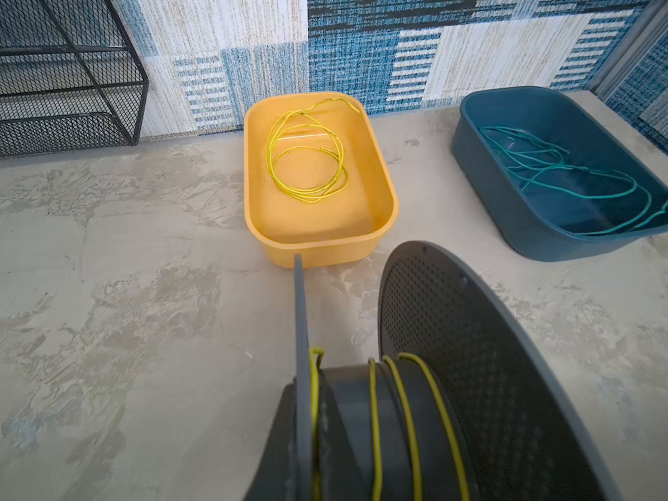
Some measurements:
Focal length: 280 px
> What's the front-to-back distance from the surface at (502, 388) to the surface at (117, 170), relative to the camera?
Just about 303 mm.
> What's the depth of the surface at (184, 49) in this frame?
It's 372 mm away.
> Tell me whether the surface at (192, 223) is closer to the camera than the surface at (282, 123).
yes
> Check: the surface at (370, 32) nearer than 600 mm to camera?
yes
> What's the camera's distance to the surface at (3, 82)?
Close to 333 mm.
> need distance the surface at (192, 223) to the surface at (117, 170)
approx 167 mm
